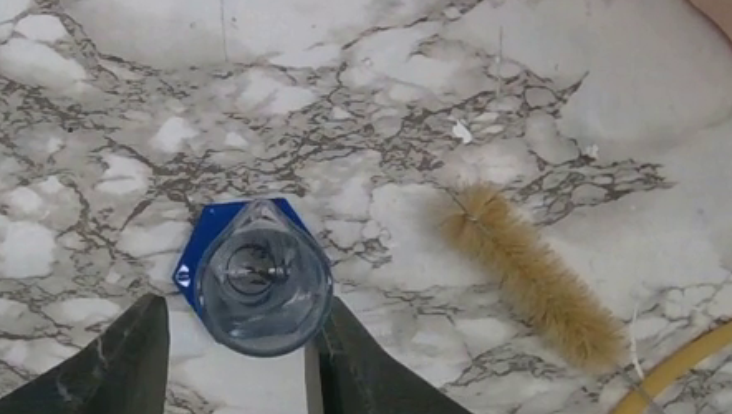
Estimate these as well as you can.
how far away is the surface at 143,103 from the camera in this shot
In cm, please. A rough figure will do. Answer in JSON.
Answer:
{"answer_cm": 26}
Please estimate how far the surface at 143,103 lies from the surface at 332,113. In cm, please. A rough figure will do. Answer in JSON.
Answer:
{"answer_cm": 7}
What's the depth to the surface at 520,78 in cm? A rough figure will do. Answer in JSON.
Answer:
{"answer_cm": 30}
